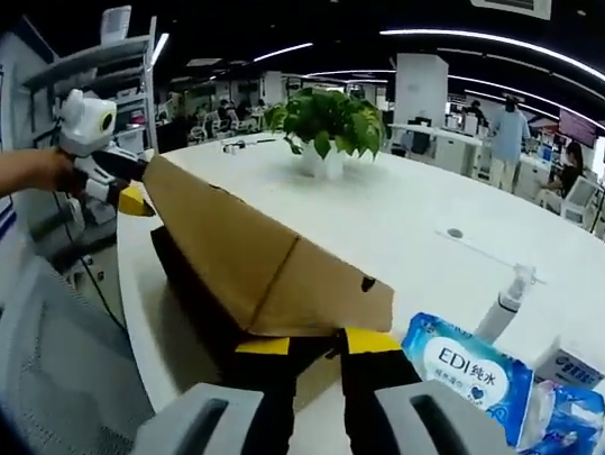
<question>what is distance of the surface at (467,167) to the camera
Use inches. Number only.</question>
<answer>99.3</answer>
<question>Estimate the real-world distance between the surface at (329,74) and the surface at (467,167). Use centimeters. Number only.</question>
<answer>485.4</answer>
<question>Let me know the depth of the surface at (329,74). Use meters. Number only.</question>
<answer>5.582</answer>
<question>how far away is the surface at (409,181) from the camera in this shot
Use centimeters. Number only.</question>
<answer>74.2</answer>
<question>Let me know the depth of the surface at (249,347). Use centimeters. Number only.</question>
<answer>8.7</answer>
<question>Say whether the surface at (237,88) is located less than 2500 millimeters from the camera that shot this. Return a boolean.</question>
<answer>False</answer>
